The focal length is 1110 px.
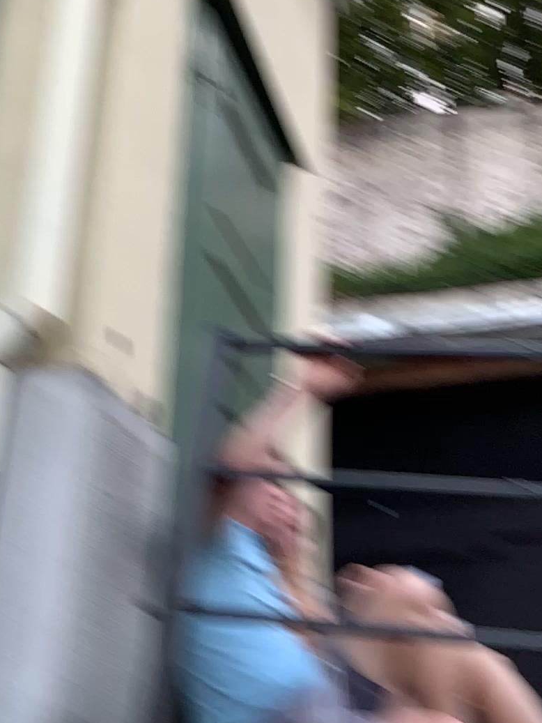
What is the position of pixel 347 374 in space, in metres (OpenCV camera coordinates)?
(0.17, 0.03, 2.54)

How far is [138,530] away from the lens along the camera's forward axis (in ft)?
8.13

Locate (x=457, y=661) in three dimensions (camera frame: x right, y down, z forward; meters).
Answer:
(0.45, 0.73, 2.78)

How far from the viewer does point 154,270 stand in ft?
9.09

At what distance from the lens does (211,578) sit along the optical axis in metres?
2.60

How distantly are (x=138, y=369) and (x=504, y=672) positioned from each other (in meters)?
1.28

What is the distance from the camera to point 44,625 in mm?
2136

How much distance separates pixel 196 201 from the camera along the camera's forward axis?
3.14m

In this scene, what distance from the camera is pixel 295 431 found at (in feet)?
8.23

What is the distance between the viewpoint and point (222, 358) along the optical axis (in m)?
2.57

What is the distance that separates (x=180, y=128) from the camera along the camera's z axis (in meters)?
3.08

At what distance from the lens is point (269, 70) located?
13.2 feet

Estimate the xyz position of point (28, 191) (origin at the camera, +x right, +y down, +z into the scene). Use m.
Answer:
(-0.58, -0.41, 2.65)
